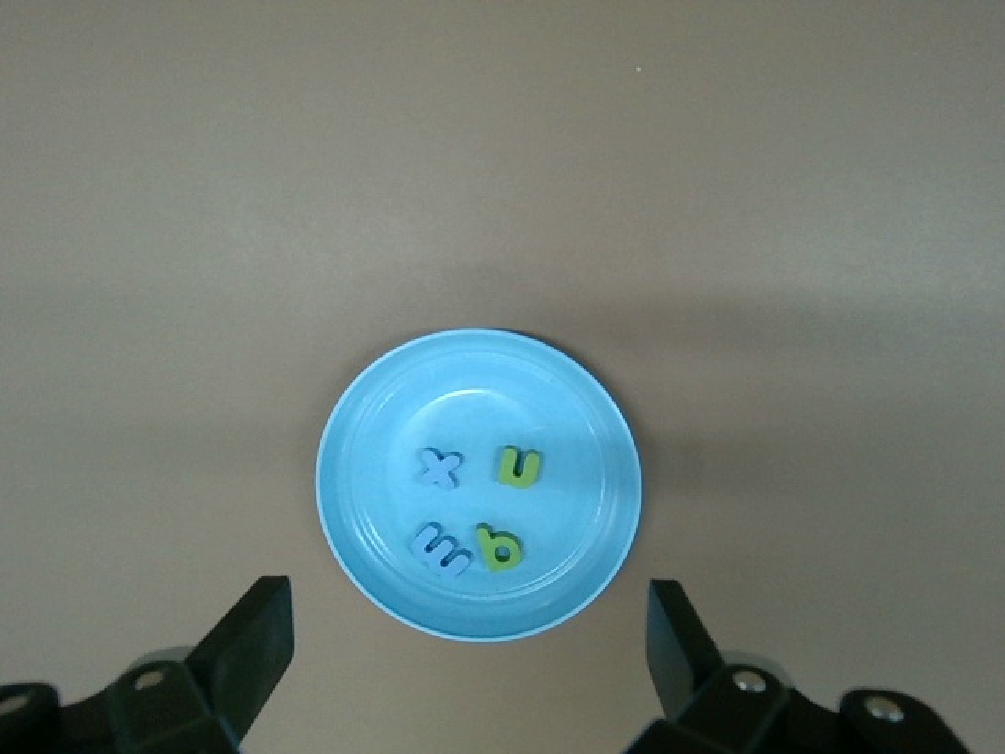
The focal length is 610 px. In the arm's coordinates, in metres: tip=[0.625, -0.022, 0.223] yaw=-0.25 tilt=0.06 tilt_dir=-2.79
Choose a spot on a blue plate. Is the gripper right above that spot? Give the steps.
Blue plate: pixel (479, 478)
Where the gripper would land: (509, 438)
Gap right in the image ≈ -0.020 m
Gap up in the image ≈ -0.027 m
Image right, in the arm's axes = (cos(yaw), sin(yaw)) = (cos(-0.25), sin(-0.25)) = (0.969, -0.247)
Image up, in the arm's axes = (-sin(yaw), cos(yaw)) = (0.247, 0.969)
Move = gap right × image right + gap up × image up = -0.020 × (0.969, -0.247) + (-0.027) × (0.247, 0.969) = (-0.026, -0.021) m
New position = tip + move = (0.625, -0.022) + (-0.026, -0.021) = (0.599, -0.043) m
Length of the move = √((-0.026)² + (-0.021)²) = 0.033 m
Lined up (within 0.02 m)? 0.033 ≥ 0.02, so no
